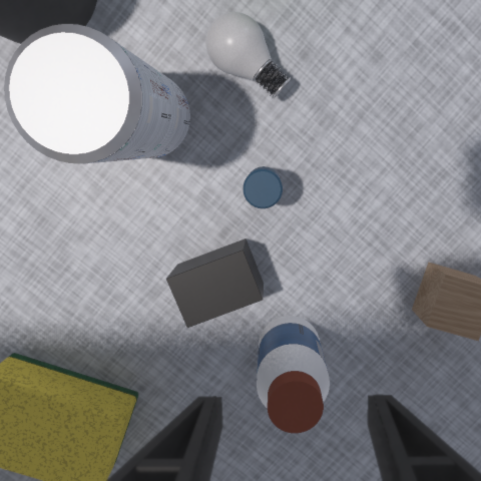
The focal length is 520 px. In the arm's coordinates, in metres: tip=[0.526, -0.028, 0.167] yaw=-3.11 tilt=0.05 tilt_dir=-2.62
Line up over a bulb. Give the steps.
Bulb: at (244, 51)
Going straight down, the gripper lands at: (277, 230)
Gap right in the image ≈ -0.019 m
Gap up in the image ≈ 0.109 m
Image right, in the arm's axes = (cos(yaw), sin(yaw)) = (cos(-3.11), sin(-3.11)) = (-1.000, -0.032)
Image up, in the arm's axes = (-sin(yaw), cos(yaw)) = (0.032, -1.000)
Move = gap right · image right + gap up · image up = -0.019 · (-1.000, -0.032) + 0.109 · (0.032, -1.000) = (0.022, -0.108) m
New position = tip + move = (0.526, -0.028) + (0.022, -0.108) = (0.548, -0.136) m
Length of the move = √(0.022² + (-0.108)²) = 0.110 m
Lined up before the move (within 0.02 m)? 0.110 ≥ 0.02, so no
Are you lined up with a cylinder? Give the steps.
Cylinder: at (263, 187)
Going straight down, the gripper lands at: (277, 230)
Gap right in the image ≈ -0.009 m
Gap up in the image ≈ 0.032 m
Image right, in the arm's axes = (cos(yaw), sin(yaw)) = (cos(-3.11), sin(-3.11)) = (-1.000, -0.032)
Image up, in the arm's axes = (-sin(yaw), cos(yaw)) = (0.032, -1.000)
Move = gap right · image right + gap up · image up = -0.009 · (-1.000, -0.032) + 0.032 · (0.032, -1.000) = (0.010, -0.032) m
New position = tip + move = (0.526, -0.028) + (0.010, -0.032) = (0.536, -0.060) m
Length of the move = √(0.010² + (-0.032)²) = 0.034 m
Lined up (within 0.02 m)? 0.034 ≥ 0.02, so no
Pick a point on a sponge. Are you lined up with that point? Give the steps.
Sponge: at (48, 421)
Going straight down, the gripper lands at: (277, 230)
Gap right in the image ≈ -0.146 m
Gap up in the image ≈ -0.112 m
Image right, in the arm's axes = (cos(yaw), sin(yaw)) = (cos(-3.11), sin(-3.11)) = (-1.000, -0.032)
Image up, in the arm's axes = (-sin(yaw), cos(yaw)) = (0.032, -1.000)
Move = gap right · image right + gap up · image up = -0.146 · (-1.000, -0.032) + (-0.112) · (0.032, -1.000) = (0.142, 0.117) m
New position = tip + move = (0.526, -0.028) + (0.142, 0.117) = (0.668, 0.089) m
Length of the move = √(0.142² + 0.117²) = 0.184 m
Lined up (within 0.02 m)? 0.184 ≥ 0.02, so no
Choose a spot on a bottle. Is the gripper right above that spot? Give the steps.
Bottle: at (292, 374)
Going straight down, the gripper lands at: (277, 230)
Gap right in the image ≈ 0.005 m
Gap up in the image ≈ -0.066 m
Image right, in the arm's axes = (cos(yaw), sin(yaw)) = (cos(-3.11), sin(-3.11)) = (-1.000, -0.032)
Image up, in the arm's axes = (-sin(yaw), cos(yaw)) = (0.032, -1.000)
Move = gap right · image right + gap up · image up = 0.005 · (-1.000, -0.032) + (-0.066) · (0.032, -1.000) = (-0.007, 0.066) m
New position = tip + move = (0.526, -0.028) + (-0.007, 0.066) = (0.519, 0.038) m
Length of the move = √((-0.007)² + 0.066²) = 0.066 m
Lined up (within 0.02 m)? 0.066 ≥ 0.02, so no
